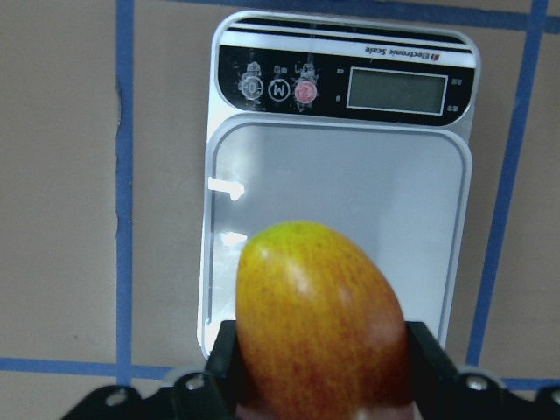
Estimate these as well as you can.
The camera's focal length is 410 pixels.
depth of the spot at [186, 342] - 0.27 m
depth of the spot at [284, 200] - 0.22 m
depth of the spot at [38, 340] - 0.26 m
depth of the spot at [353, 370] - 0.12 m
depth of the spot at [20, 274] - 0.25 m
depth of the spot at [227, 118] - 0.22 m
